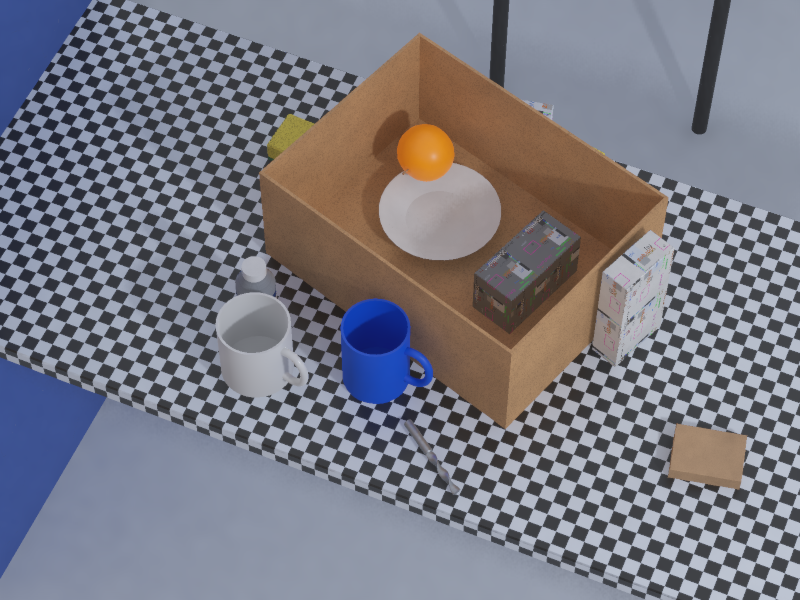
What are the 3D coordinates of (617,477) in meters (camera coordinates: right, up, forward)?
(0.262, -0.214, 2.614)

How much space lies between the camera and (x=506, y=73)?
13.271 feet

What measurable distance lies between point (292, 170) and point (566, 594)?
41.02 inches

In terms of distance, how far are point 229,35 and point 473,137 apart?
1.297 feet

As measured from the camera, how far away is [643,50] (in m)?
4.077

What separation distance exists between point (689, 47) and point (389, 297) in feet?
5.313

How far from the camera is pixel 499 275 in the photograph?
8.806 ft

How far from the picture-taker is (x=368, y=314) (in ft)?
8.697

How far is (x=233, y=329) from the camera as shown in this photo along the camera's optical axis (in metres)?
2.689

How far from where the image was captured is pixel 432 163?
2.780 m

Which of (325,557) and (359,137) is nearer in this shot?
(359,137)

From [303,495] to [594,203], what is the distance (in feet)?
3.249

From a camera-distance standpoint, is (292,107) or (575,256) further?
(292,107)

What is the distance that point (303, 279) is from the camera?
2773 millimetres

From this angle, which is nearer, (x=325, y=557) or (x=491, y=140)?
(x=491, y=140)

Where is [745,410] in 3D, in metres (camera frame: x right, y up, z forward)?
(0.424, -0.136, 2.667)

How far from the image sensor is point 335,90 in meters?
2.950
